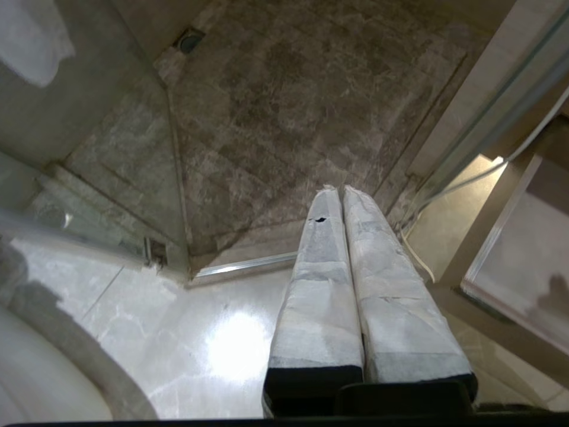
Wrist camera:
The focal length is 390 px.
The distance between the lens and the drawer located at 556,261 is 773 millimeters.
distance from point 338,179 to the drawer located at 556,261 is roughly 563 millimeters
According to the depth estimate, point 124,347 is 1035 millimeters from the camera.
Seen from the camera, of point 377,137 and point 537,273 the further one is point 377,137.
